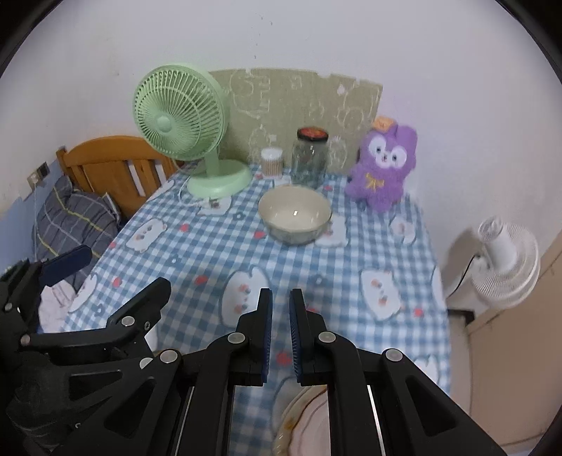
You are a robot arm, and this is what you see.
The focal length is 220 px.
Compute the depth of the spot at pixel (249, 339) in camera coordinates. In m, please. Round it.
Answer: Roughly 0.08 m
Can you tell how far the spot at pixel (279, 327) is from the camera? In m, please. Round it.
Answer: Roughly 0.30 m
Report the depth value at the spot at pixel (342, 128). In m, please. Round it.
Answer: Roughly 0.47 m
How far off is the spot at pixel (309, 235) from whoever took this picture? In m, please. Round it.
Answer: Roughly 0.34 m
